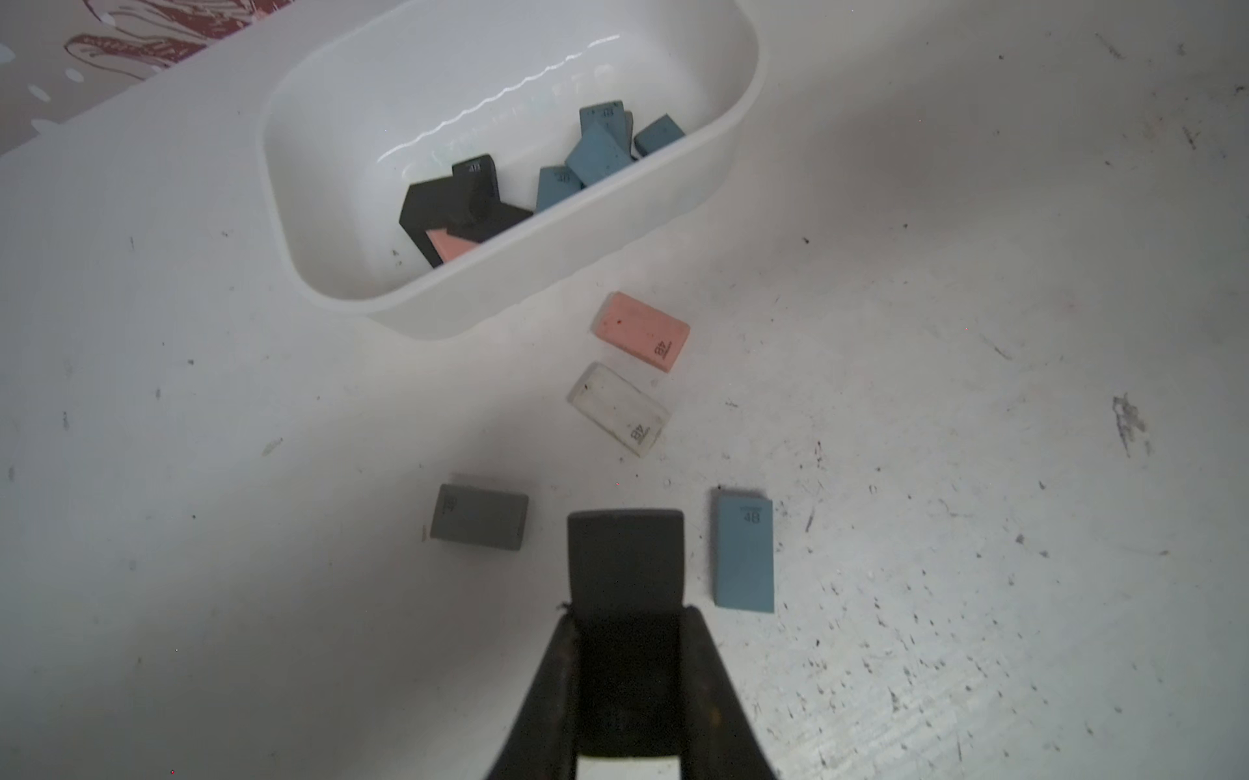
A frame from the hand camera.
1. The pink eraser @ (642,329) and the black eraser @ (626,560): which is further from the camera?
the pink eraser
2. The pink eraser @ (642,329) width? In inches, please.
roughly 1.0 inches
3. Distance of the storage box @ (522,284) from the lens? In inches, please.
roughly 9.0 inches
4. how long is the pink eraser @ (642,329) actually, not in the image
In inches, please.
roughly 1.9 inches
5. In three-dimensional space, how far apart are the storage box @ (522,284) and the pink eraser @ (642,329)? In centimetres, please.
roughly 6.6 centimetres
